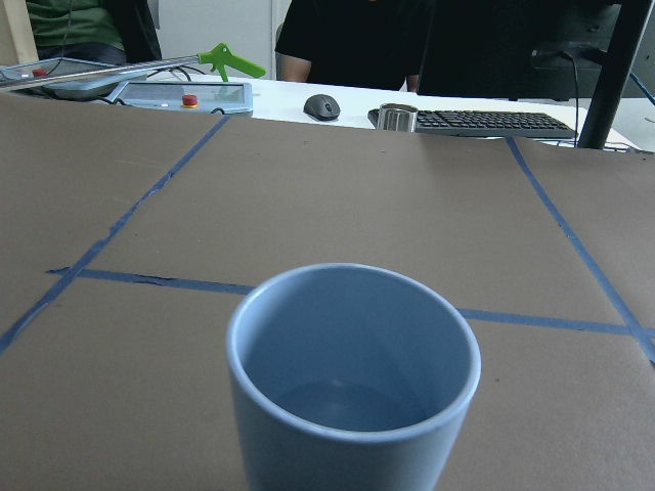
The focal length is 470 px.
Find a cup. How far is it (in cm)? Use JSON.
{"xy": [353, 362], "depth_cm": 20.0}
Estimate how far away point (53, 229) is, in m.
0.388
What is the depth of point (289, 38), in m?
1.468
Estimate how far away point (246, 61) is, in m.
1.117
